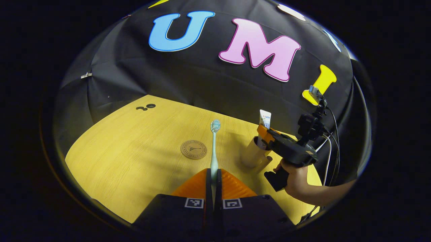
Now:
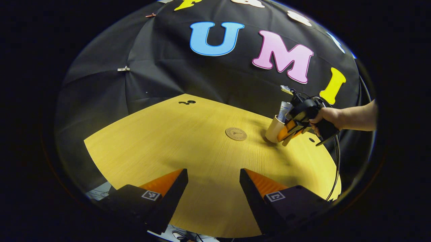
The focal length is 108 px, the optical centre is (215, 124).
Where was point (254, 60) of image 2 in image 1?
[221, 53]
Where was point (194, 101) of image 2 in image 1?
[154, 105]
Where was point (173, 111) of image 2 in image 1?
[129, 121]
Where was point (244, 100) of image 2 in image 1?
[210, 101]
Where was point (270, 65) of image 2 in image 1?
[242, 59]
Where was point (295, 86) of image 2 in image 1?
[273, 84]
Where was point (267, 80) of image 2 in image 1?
[237, 78]
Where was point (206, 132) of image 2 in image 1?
[157, 150]
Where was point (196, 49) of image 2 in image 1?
[154, 45]
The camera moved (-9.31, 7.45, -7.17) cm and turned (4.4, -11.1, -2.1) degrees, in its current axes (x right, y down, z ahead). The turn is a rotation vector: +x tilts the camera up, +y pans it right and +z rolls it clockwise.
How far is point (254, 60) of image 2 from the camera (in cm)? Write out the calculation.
Match in image 1: (221, 53)
Lens distortion: too large to triangulate
Depth ≈ 47.0 cm
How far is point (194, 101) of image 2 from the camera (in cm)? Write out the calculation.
Match in image 1: (154, 105)
Lens distortion: too large to triangulate
Depth ≈ 64.3 cm
